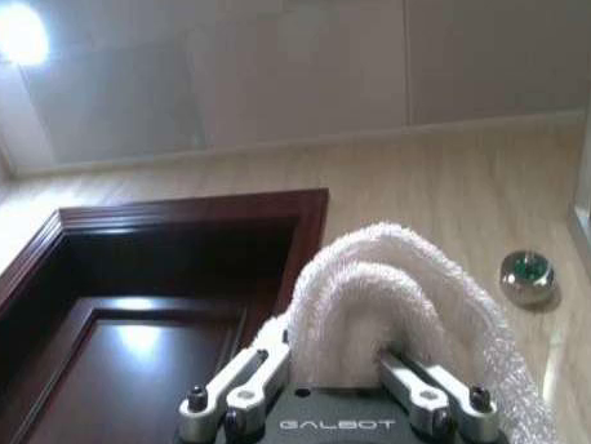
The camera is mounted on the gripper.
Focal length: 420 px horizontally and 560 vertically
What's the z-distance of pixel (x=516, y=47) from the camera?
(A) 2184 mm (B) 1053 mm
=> (B) 1053 mm
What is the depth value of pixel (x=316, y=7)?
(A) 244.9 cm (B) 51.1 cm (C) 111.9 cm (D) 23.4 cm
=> (C) 111.9 cm
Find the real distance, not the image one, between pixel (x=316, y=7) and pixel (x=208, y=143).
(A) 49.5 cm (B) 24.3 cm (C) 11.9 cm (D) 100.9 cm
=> (A) 49.5 cm
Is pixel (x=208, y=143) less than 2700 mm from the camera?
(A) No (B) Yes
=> (B) Yes
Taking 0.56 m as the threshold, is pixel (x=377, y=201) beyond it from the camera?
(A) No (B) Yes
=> (B) Yes
